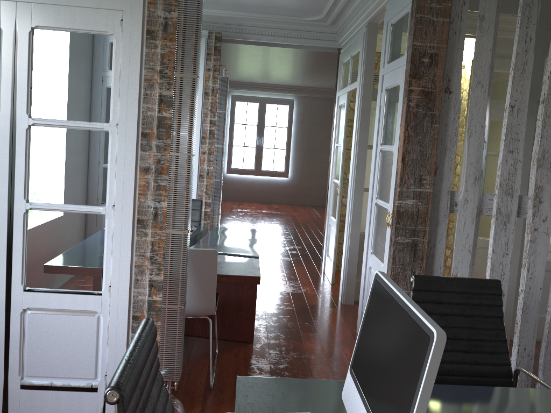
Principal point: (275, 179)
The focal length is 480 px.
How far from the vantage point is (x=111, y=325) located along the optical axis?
250 cm

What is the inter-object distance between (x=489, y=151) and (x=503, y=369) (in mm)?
6205

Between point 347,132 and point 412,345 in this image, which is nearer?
point 412,345

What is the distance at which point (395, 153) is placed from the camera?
3.41 meters

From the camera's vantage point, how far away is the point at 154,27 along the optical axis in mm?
2373

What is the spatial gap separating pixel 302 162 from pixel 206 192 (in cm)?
682

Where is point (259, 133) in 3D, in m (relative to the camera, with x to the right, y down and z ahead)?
(-0.41, -1.16, 11.97)

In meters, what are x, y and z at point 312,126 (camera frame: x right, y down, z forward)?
(0.94, -1.37, 12.15)

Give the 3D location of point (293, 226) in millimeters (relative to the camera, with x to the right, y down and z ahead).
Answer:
(345, 885, 9107)

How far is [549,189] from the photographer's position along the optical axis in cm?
251

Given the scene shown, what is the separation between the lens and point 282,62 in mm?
8485

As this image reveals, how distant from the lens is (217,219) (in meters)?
5.58

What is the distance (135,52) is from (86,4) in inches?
13.0

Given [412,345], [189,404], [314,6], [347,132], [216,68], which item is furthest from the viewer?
[347,132]

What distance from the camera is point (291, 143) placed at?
1216cm

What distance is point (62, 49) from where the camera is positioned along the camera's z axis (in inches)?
94.3

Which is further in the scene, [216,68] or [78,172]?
[216,68]

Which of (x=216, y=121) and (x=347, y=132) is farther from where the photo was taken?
(x=347, y=132)

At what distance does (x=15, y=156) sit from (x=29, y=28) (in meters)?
0.64

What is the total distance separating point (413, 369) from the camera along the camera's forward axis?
105 cm

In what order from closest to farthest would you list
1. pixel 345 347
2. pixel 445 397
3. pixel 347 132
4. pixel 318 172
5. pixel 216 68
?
pixel 445 397 < pixel 345 347 < pixel 216 68 < pixel 347 132 < pixel 318 172

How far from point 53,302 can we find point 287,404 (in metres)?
1.52

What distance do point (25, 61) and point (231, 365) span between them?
2.32m
